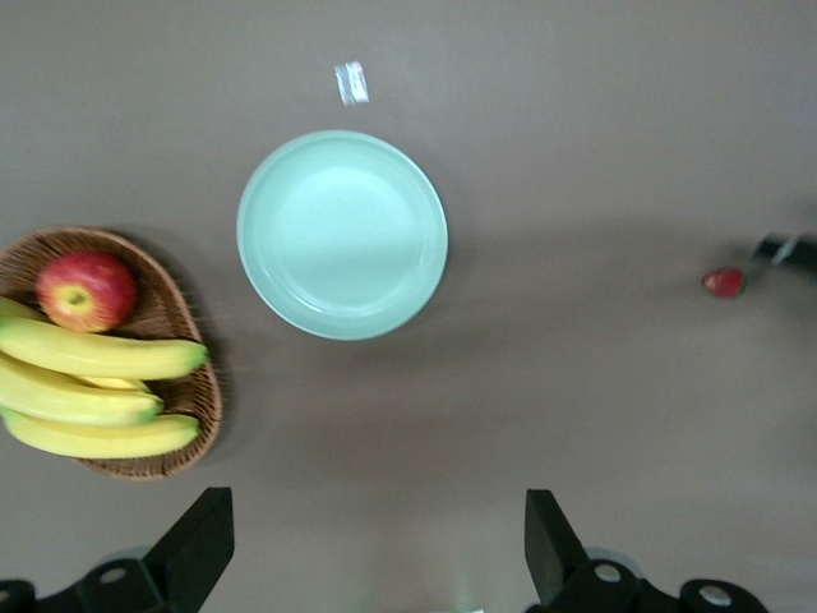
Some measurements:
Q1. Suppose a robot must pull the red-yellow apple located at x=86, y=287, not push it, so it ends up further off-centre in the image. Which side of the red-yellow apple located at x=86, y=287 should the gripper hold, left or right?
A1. left

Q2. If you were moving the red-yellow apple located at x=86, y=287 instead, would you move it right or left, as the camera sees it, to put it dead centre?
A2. right

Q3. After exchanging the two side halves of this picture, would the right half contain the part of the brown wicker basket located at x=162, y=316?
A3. yes

